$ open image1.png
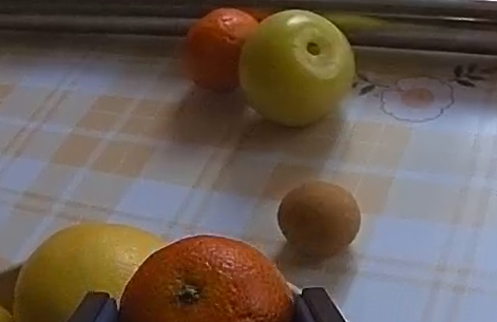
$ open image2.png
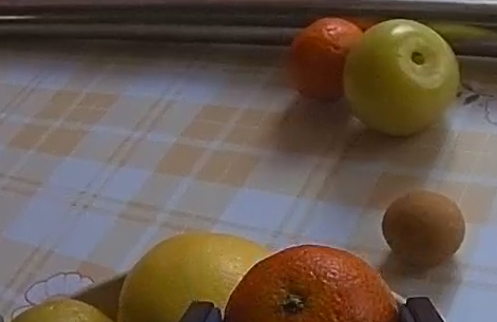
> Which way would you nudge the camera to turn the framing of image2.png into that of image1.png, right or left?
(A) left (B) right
(B) right
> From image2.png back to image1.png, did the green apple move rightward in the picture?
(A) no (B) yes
(A) no
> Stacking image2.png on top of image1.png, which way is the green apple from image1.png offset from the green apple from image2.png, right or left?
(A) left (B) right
(A) left
